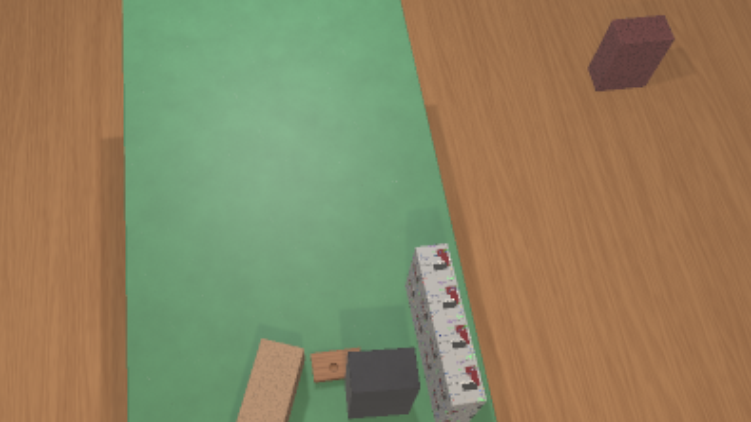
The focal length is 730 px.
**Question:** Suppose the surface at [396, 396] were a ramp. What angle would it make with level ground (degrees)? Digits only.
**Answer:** 88

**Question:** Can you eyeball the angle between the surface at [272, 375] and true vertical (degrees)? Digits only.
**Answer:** 90

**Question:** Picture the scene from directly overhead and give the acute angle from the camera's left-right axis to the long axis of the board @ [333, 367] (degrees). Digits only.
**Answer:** 10

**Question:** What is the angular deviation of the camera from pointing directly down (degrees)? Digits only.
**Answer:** 29

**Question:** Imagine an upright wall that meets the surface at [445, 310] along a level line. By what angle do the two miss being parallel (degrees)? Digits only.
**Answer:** 90

